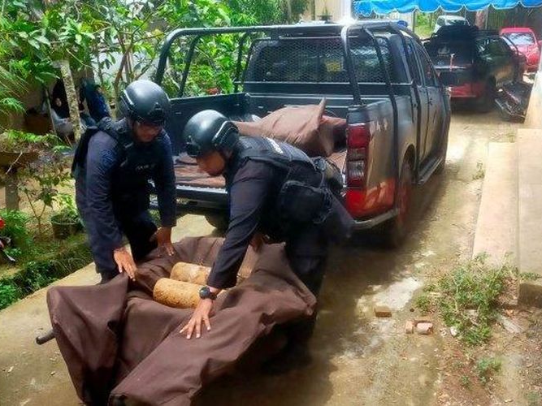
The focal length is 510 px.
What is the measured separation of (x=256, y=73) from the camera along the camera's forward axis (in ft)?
18.3

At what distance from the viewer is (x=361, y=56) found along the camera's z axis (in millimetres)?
5159

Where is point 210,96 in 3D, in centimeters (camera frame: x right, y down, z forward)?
(-61, -109, 521)

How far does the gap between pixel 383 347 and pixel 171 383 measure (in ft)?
5.54

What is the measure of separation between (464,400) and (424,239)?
7.56 feet

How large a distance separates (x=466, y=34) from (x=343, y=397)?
10025 millimetres

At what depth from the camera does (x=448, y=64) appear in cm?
1070

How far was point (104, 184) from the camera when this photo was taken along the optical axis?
9.64 ft

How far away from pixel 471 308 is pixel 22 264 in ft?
12.8

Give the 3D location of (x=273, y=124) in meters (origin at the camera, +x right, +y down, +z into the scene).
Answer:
(0.02, -0.71, 4.66)

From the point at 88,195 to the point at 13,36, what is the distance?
2.80 meters

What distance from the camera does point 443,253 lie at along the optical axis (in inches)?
184

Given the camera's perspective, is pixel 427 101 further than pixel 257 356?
Yes

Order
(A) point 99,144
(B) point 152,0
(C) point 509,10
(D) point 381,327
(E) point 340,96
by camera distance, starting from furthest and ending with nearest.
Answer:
(C) point 509,10 → (B) point 152,0 → (E) point 340,96 → (D) point 381,327 → (A) point 99,144

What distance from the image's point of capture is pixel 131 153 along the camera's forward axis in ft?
9.88

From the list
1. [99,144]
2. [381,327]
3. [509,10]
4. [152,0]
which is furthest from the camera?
[509,10]

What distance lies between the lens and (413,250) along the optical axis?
477cm

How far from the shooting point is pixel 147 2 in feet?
20.2

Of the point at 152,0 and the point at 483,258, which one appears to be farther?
the point at 152,0

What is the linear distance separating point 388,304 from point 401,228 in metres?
1.12

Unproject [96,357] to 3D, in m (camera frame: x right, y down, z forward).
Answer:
(-0.88, 0.78, 2.57)

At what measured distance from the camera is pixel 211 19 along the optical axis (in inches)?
255

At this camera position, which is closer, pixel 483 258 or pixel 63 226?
pixel 483 258
